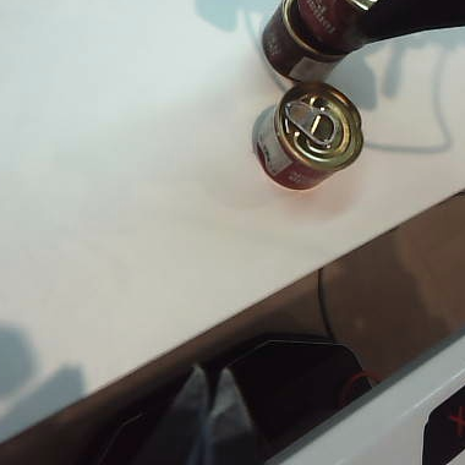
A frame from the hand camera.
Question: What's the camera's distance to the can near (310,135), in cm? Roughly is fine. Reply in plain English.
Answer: The range from the camera to the can near (310,135) is 30 centimeters.

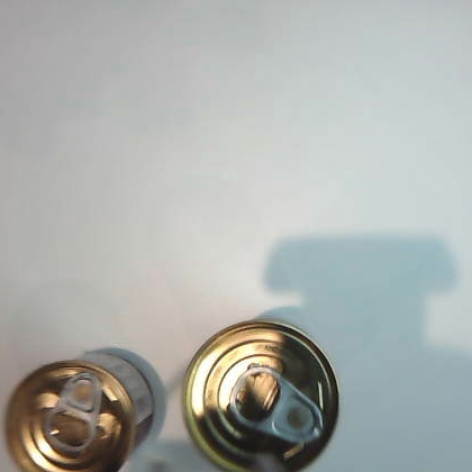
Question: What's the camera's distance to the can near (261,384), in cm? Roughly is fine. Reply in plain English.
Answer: The range from the camera to the can near (261,384) is 17 centimeters.

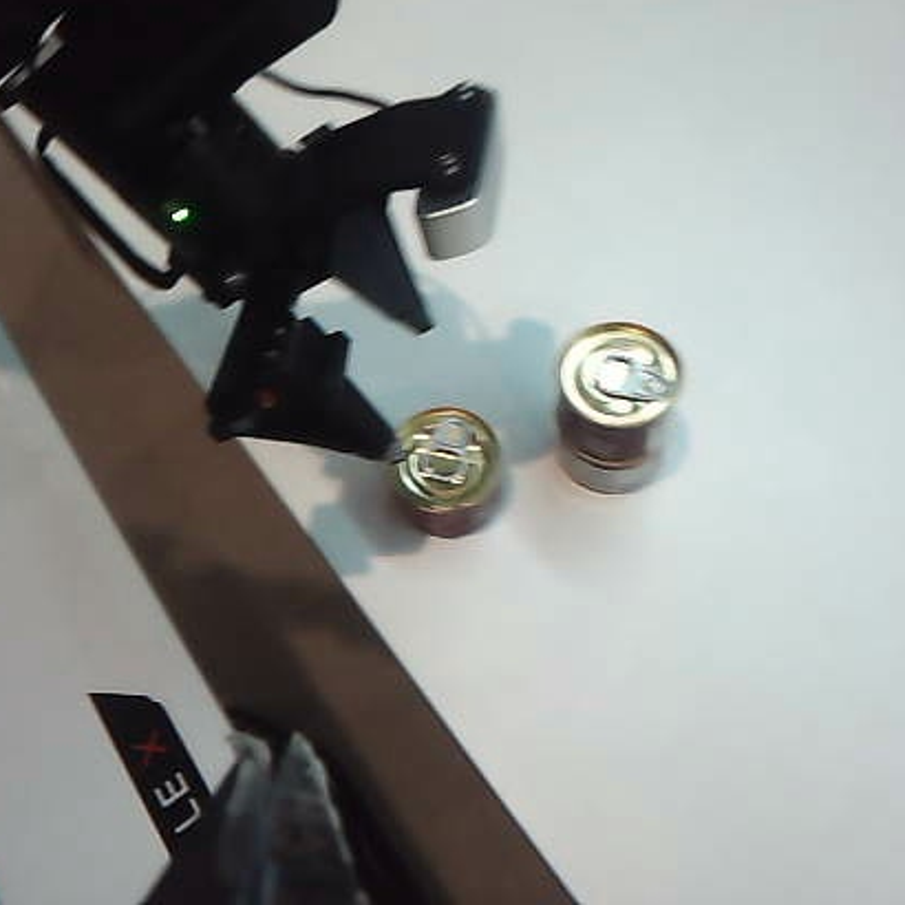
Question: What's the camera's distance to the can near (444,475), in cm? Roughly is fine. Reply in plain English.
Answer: The range from the camera to the can near (444,475) is 47 centimeters.

